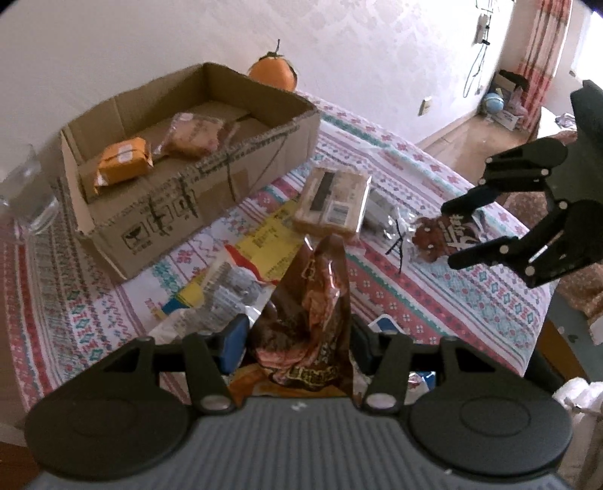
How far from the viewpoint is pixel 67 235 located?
0.25 metres

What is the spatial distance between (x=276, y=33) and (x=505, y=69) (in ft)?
8.93

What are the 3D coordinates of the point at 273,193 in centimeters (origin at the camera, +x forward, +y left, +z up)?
(28.8, 2.5, 6.2)

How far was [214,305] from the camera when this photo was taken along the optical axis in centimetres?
18.2

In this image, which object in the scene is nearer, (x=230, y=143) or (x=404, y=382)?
(x=404, y=382)

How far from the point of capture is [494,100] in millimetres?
1742

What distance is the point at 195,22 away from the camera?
0.30 meters

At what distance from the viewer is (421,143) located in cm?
133.7

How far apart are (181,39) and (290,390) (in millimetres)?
464

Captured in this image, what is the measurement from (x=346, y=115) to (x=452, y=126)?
163.5cm

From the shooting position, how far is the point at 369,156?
1.103 feet

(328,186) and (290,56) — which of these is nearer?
(328,186)

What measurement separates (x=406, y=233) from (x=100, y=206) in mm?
324

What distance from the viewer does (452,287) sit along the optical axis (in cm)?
23.0

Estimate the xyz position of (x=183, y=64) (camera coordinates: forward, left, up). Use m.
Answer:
(0.340, 0.179, 0.297)

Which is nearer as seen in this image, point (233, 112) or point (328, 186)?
point (328, 186)

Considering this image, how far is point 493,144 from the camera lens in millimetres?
1670
